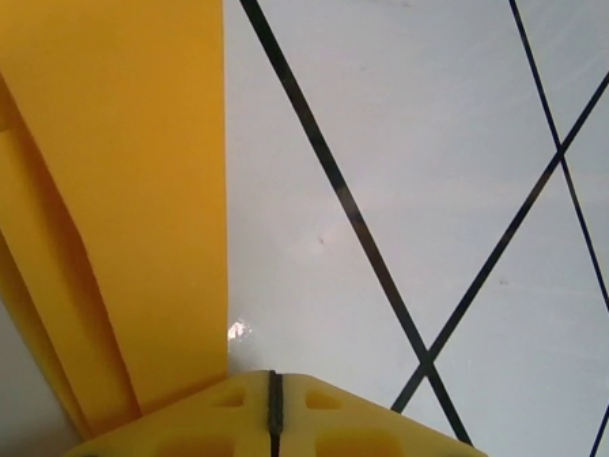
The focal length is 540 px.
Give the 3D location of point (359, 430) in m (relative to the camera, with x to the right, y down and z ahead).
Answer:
(0.007, 0.026, 0.072)

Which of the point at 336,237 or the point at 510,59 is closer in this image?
the point at 336,237

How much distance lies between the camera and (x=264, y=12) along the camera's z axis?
10.0cm

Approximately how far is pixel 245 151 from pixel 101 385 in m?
0.05

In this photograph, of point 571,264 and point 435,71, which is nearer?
point 435,71

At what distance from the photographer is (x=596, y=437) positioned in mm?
209

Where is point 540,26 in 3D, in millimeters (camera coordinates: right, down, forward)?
(79, -68, 182)

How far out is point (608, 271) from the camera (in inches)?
8.64

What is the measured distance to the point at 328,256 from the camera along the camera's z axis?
0.11 m

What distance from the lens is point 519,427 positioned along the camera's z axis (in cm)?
16.9

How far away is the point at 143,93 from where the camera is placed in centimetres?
7.8

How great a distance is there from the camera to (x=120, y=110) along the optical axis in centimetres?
7.6

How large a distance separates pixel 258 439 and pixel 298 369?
38 millimetres

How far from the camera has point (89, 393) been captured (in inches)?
3.03

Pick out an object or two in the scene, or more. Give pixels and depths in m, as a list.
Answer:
- orange paper [108,120]: 0.075 m

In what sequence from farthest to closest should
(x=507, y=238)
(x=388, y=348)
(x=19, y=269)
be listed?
(x=507, y=238) → (x=388, y=348) → (x=19, y=269)

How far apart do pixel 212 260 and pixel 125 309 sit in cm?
1.6
